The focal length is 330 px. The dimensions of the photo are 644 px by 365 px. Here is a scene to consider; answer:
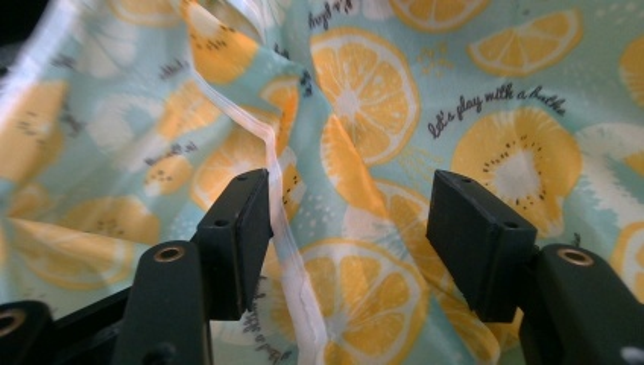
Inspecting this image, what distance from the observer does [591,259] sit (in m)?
0.065

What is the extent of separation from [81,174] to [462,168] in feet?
0.601

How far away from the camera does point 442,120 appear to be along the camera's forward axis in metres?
0.162

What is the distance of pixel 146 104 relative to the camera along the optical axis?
0.167m

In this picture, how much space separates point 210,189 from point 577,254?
141 mm

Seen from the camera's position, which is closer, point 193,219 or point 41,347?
point 41,347

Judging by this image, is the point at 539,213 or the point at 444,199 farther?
the point at 539,213

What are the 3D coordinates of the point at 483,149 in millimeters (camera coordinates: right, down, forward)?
(77, -15, 155)

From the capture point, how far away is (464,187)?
0.293 feet

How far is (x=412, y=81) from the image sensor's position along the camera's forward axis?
16.4 centimetres

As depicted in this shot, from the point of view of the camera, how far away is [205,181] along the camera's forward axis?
0.527 feet

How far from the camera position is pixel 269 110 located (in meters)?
0.145

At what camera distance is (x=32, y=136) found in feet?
0.470

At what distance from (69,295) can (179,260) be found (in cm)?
9.0

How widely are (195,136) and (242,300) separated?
111 mm

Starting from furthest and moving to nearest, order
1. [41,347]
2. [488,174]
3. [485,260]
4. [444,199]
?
[488,174] → [444,199] → [485,260] → [41,347]

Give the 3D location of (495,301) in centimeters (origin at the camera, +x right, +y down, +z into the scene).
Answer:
(4.0, 2.7, 7.5)

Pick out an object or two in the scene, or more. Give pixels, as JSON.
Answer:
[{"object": "cloth", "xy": [365, 75]}]
